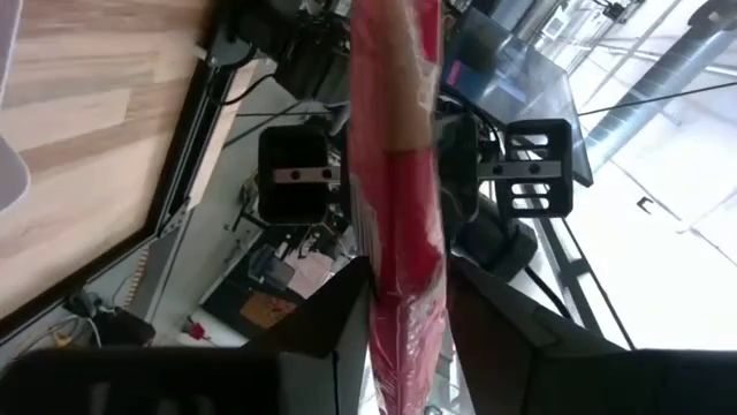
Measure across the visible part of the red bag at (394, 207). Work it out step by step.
Physical size ≈ 2.3 cm
Edges: (354, 208), (440, 206)
Apparent size = √((440 − 354)² + (208 − 206)²) = 86 px
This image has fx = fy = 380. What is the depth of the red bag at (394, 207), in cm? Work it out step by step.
Distance = focal length × physical size / apparent size = 380 × 2.3 / 86 = 10.2 cm
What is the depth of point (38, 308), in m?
0.428
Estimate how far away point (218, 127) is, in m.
0.619
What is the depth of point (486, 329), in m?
0.084
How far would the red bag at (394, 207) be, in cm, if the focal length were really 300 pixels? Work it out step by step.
Distance = focal length × physical size / apparent size = 300 × 2.3 / 86 = 8.0 cm
